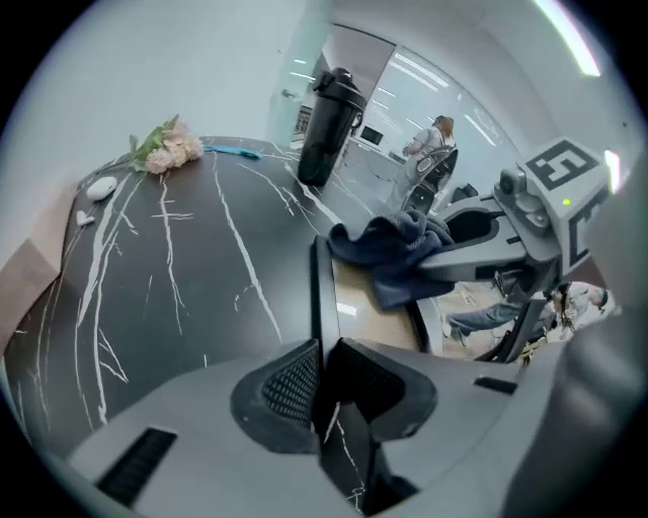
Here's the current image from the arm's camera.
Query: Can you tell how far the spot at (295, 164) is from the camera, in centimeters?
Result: Close to 34.4 centimeters.
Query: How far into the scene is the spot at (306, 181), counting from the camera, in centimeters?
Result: 28.4 centimeters or so.
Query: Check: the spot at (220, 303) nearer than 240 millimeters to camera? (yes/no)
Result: Yes.
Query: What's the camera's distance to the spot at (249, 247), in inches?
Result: That's 5.6 inches.
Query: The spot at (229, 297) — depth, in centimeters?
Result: Close to 10.5 centimeters.
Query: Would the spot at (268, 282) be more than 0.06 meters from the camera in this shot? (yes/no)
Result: Yes.
